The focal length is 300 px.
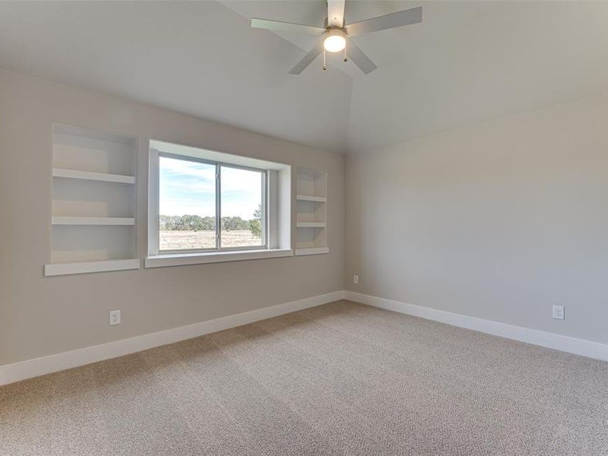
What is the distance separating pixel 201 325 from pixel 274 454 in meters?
1.93

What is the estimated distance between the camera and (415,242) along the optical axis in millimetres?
3853

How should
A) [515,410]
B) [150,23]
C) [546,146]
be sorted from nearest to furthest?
[515,410]
[150,23]
[546,146]

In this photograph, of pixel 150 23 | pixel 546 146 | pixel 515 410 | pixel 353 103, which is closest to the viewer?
pixel 515 410

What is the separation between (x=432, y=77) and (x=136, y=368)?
12.4 ft

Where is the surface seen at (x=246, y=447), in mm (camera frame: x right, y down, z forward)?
(-299, 1149, 1559)

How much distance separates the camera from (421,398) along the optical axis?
1967 millimetres

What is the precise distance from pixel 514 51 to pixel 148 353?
4.15 metres

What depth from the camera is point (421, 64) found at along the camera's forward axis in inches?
111

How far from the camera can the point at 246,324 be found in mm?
3515

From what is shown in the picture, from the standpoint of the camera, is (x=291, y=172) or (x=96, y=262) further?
(x=291, y=172)

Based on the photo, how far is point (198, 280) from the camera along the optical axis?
3200 millimetres

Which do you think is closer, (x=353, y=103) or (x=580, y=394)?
(x=580, y=394)

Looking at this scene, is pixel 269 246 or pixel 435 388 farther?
pixel 269 246

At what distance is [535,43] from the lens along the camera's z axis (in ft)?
7.66

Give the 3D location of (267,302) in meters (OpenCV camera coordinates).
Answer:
(-0.46, 0.95, 3.79)

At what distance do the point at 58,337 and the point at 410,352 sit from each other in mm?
2979

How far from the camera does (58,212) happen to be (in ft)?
8.50

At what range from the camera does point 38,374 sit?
7.63 feet

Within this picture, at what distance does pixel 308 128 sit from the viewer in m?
3.82

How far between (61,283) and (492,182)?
4.19 metres

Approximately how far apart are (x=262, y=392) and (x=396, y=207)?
2912mm

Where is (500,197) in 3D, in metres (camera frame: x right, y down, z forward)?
(2.10, -0.32, 3.11)
